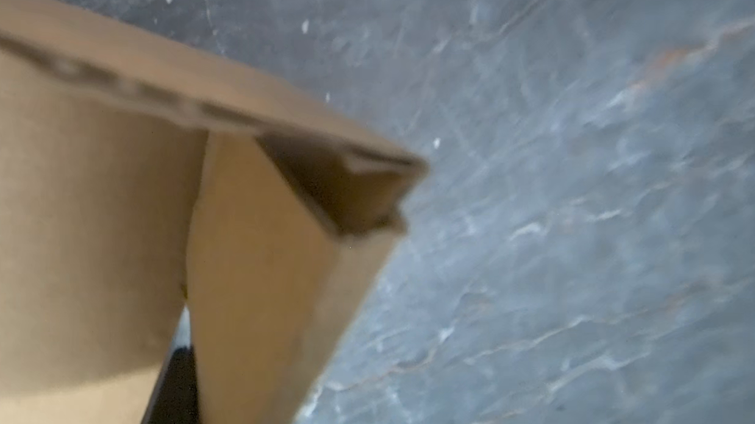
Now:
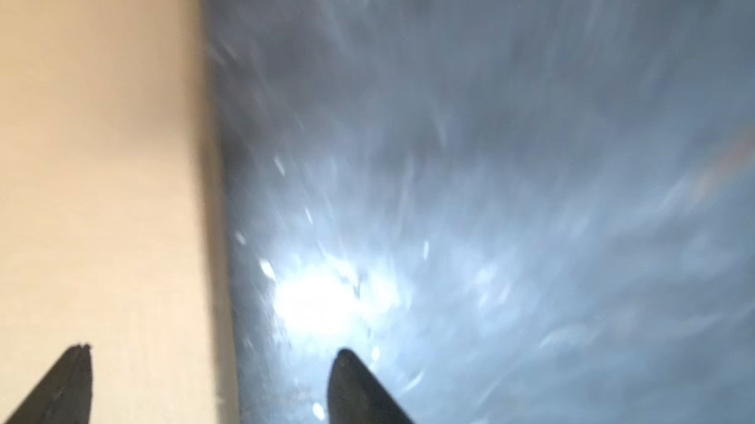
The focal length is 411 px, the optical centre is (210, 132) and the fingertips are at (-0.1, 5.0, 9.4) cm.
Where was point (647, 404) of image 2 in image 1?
[570, 287]
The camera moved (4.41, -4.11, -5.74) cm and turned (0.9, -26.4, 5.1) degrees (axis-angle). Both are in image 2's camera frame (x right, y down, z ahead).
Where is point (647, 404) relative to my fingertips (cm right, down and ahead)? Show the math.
Same point in image 1: (570, 287)
Lens distortion: small
Without the rotation = (570, 287) rotated by (-0.9, 26.4, -5.1) degrees = (1256, 375)
Shift in x = 1256 - 647 = 609 px
Pixels from centre = 1256 - 210 = 1046 px
Depth = (focal length · move right - pixels from centre · move ahead) / shift = (411 · 4.41 - 1046 · (-5.74)) / 609 = (1812.51 - (-6004.04)) / 609 = 7816.55 / 609 = 12.8 cm
Right of the camera ≈ 13.7 cm
Down from the camera ≈ 7.9 cm
From the fingertips = (right, down, depth) - fingertips = (13.7, 7.9, 12.8) - (-0.1, 5.0, 9.4) = (13.8, 2.9, 3.4) cm
Between the fingers? no
